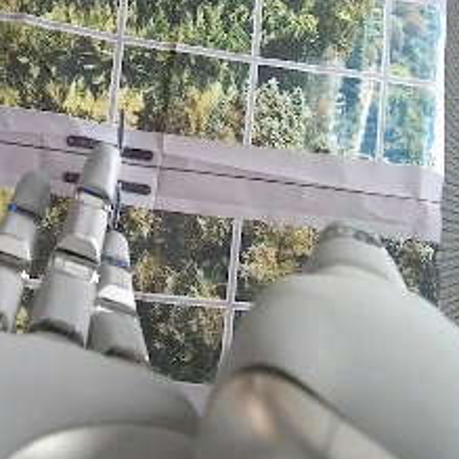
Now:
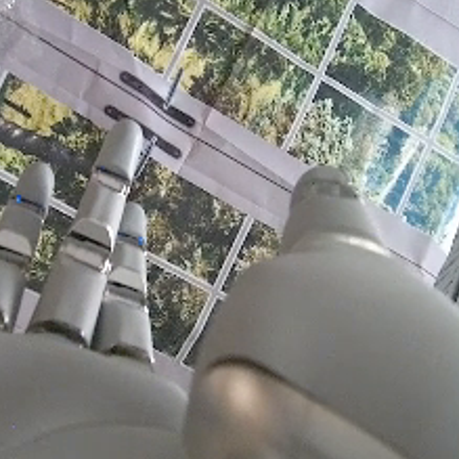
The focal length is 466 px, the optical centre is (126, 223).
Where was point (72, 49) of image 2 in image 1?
[13, 135]
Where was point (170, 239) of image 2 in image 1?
[169, 273]
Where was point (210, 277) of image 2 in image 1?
[219, 292]
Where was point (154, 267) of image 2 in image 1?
[161, 304]
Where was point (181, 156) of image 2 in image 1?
[151, 190]
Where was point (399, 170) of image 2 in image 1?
[364, 116]
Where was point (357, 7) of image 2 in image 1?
out of view
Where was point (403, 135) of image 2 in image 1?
[355, 81]
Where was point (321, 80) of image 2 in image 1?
[258, 64]
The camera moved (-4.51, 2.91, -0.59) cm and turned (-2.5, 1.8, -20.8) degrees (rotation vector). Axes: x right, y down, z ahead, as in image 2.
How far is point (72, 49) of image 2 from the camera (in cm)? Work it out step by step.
Match in image 1: (13, 135)
Lens distortion: small, but non-square pixels can throw off triangulation
Estimated depth ~ 61.8 cm
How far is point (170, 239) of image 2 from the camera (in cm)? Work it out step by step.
Match in image 1: (169, 273)
Lens distortion: small
With the camera's turn undone = (169, 273) rotated by (2.5, -1.8, 20.8) degrees = (138, 262)
Disparity in x = 138 - 170 = -32 px
Pixels from centre = 138 - 126 = 12 px
Depth = (focal length * move right - pixels from centre * move ahead) / disparity = (466 * (-4.51) - 12 * (-0.59)) / (-32) = (-2101.66 - (-7.08)) / (-32) = -2094.58 / (-32) = 65.5 cm
